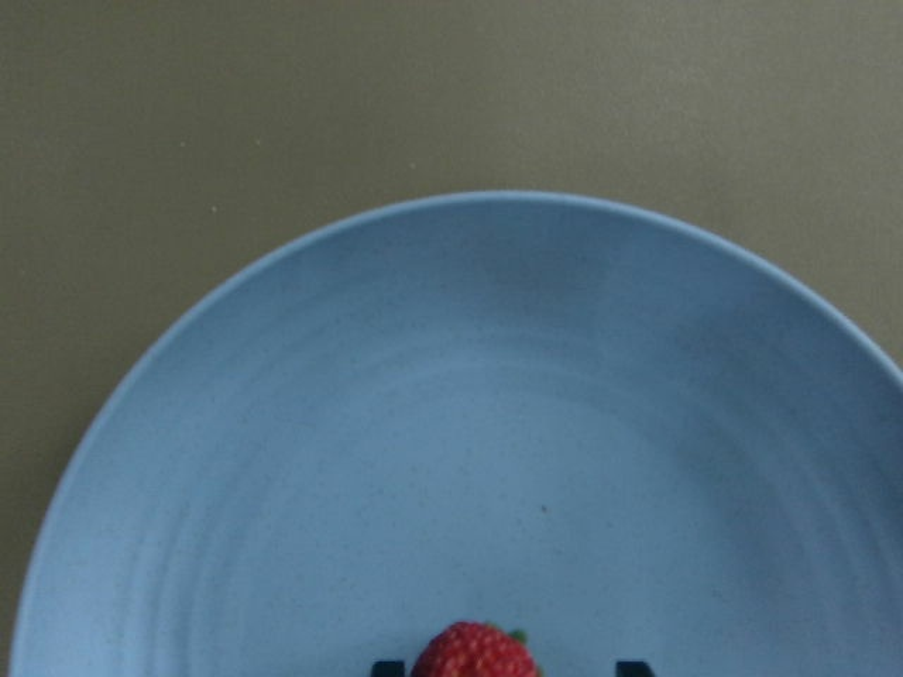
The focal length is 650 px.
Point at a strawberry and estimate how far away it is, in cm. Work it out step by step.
Pixel: (469, 649)
Edge pixels: (425, 649), (526, 649)
Span in pixels = 526 - 425 = 101 px
True span ~ 2.5 cm
Distance = focal length * true span / span in pixels = 650 * 2.5 / 101 = 16.1 cm
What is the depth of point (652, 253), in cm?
15.7
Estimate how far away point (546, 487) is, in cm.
17.1
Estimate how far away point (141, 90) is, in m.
0.202
